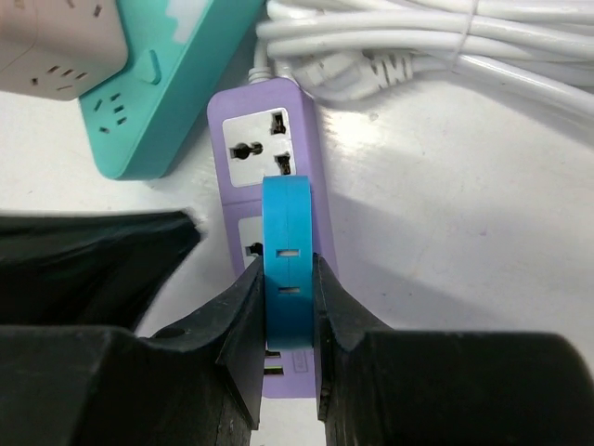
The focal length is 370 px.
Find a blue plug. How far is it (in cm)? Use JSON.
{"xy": [289, 242], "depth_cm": 11.9}
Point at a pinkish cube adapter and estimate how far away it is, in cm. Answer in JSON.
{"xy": [56, 45], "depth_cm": 14.7}
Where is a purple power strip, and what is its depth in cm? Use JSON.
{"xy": [261, 140], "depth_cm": 17.3}
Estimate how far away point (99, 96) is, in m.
0.190
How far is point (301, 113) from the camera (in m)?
0.168
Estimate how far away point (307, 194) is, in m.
0.122
